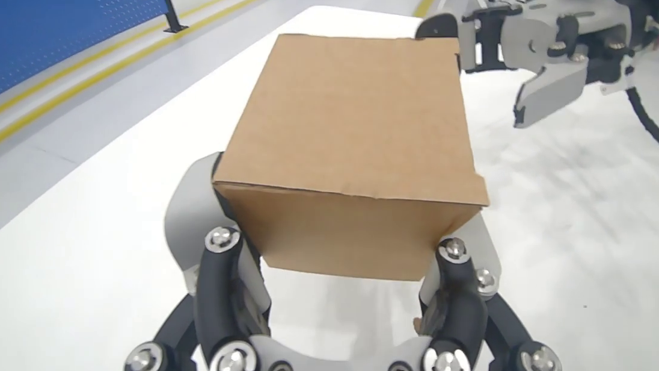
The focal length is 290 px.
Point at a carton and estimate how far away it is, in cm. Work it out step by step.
Position in the image: (353, 149)
Endpoints: (222, 154), (473, 160)
Apparent span = sqrt((473 - 222)^2 + (160 - 154)^2) = 251 px
True span: about 7.7 cm
Depth = focal length * true span / apparent span = 290 * 7.7 / 251 = 8.9 cm
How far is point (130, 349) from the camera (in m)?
0.170
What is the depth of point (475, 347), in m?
0.064
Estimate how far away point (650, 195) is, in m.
0.259
